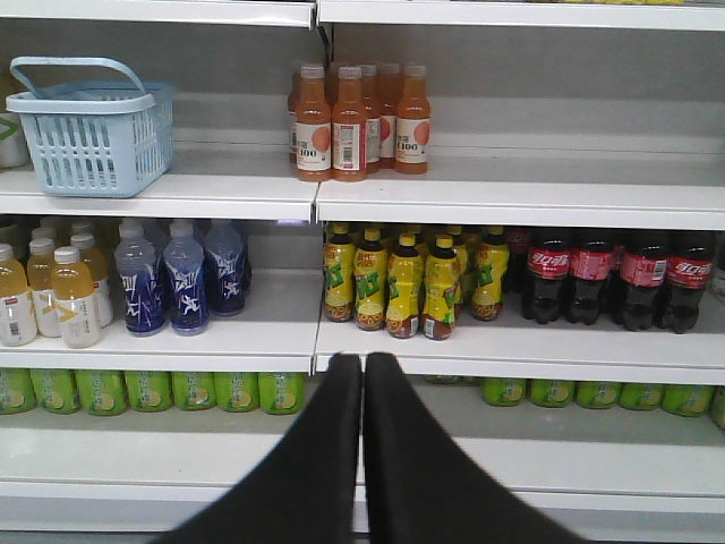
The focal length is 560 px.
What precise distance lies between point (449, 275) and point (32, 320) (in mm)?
777

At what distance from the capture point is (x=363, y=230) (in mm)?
1090

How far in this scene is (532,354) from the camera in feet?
3.46

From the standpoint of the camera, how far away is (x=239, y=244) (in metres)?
1.15

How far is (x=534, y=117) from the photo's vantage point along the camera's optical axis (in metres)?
1.20

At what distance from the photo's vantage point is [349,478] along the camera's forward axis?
73 mm

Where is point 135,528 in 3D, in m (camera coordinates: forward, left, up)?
(1.157, 0.461, -0.559)

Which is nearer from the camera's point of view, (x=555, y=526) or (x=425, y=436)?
(x=555, y=526)

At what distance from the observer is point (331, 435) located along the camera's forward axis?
83 mm

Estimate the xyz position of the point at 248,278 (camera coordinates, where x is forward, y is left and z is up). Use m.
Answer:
(1.244, 0.248, -0.049)

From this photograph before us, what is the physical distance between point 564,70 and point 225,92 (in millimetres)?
709

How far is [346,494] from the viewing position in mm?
69

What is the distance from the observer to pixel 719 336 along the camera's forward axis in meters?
1.13

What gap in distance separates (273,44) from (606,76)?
69.1 cm

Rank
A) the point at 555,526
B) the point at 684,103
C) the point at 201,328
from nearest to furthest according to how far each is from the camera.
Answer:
the point at 555,526 → the point at 201,328 → the point at 684,103

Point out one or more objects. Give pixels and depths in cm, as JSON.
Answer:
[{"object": "coke", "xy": [640, 279], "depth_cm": 109.1}]

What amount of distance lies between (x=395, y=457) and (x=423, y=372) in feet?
3.21

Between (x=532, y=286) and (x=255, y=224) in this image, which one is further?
(x=255, y=224)
